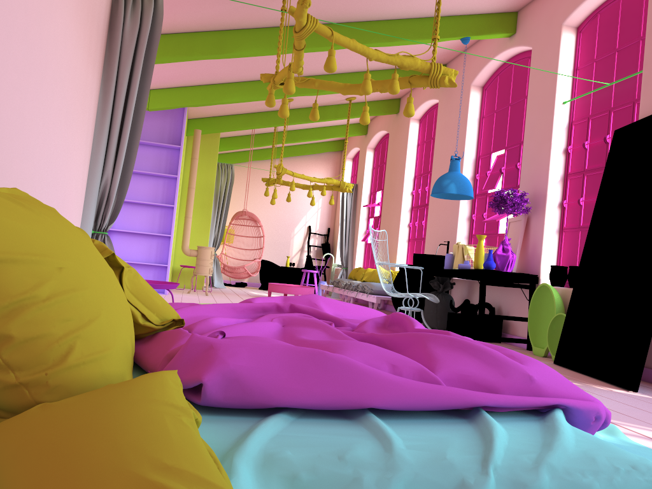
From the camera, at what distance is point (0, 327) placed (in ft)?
4.08

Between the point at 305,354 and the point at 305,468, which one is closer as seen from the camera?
the point at 305,468

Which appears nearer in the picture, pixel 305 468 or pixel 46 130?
pixel 305 468

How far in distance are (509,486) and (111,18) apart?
4398 mm

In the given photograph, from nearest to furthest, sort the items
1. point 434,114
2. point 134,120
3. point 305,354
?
point 305,354 < point 134,120 < point 434,114

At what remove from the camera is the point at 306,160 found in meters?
14.9

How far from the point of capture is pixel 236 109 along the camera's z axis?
9.96 m

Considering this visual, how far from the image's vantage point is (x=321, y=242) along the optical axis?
15014 millimetres

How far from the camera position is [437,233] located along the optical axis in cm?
875

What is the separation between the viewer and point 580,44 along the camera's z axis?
6201 mm

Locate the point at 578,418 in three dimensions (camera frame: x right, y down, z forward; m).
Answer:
(0.92, 0.61, 2.05)

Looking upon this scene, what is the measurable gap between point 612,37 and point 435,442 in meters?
5.63

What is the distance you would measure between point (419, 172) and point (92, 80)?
23.5ft

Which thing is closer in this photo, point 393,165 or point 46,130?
point 46,130

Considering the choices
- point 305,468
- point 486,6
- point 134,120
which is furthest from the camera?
point 486,6

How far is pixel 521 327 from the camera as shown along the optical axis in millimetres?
6347

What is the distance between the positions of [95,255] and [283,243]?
1312 cm

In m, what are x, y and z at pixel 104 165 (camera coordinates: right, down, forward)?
(-1.70, -0.66, 4.32)

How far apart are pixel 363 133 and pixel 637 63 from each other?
7.99 m

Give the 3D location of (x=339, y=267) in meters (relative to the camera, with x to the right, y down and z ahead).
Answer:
(0.34, 0.40, 14.05)

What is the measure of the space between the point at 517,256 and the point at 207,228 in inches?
258

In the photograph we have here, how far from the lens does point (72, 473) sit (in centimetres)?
96

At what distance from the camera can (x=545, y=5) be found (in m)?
6.55
